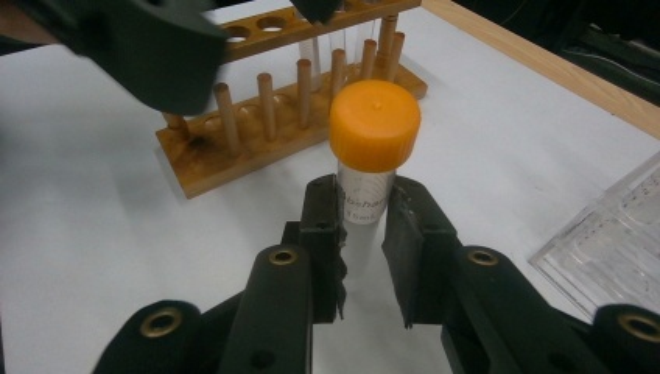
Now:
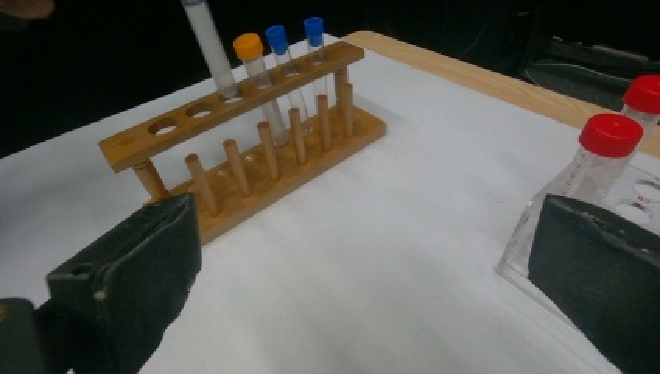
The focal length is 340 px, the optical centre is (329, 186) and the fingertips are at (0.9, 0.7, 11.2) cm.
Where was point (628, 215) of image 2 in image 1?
out of view
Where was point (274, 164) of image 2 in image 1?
[307, 109]
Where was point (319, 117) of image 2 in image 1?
[362, 66]
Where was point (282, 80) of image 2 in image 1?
[330, 15]
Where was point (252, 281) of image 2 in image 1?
[268, 233]
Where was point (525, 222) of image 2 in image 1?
[584, 219]
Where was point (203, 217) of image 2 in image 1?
[221, 155]
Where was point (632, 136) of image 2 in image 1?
out of view
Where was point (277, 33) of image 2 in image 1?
out of view
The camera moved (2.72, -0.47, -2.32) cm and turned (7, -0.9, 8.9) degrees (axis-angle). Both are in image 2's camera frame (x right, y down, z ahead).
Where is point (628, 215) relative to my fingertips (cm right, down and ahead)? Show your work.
In image 1: out of view, so can't triangulate
Estimated depth ≈ 18.5 cm
Right of the camera ≈ 16.5 cm
Down from the camera ≈ 1.6 cm
Offset = (right, down, depth) − fingertips = (16.5, 1.6, 18.5) − (0.9, 0.7, 11.2) = (15.6, 0.9, 7.3) cm
Between the fingers? no
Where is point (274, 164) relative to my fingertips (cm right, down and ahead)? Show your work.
In image 1: (307, 109)
Lens distortion: small
Corrected for the turn = (307, 109) rotated by (-7, 0.9, -8.9) degrees = (304, 155)
Disparity in x = 304 − 274 = 30 px
Pixels from centre = 304 − 329 = -25 px
Depth = (focal length × move right − pixels from centre × move ahead) / disparity = (340 × 2.72 − (-25) × (-2.32)) / 30 = (924.8 − 58) / 30 = 866.8 / 30 = 28.9 cm
Right of the camera = (x − centre x) × depth / focal length = (274 − 329) × 28.9 / 340 = -4.7 cm
Down from the camera = (y − centre y) × depth / focal length = (164 − 186) × 28.9 / 340 = -1.9 cm
Offset = (right, down, depth) − fingertips = (-4.7, -1.9, 28.9) − (0.9, 0.7, 11.2) = (-5.6, -2.6, 17.7) cm
Between the fingers? no
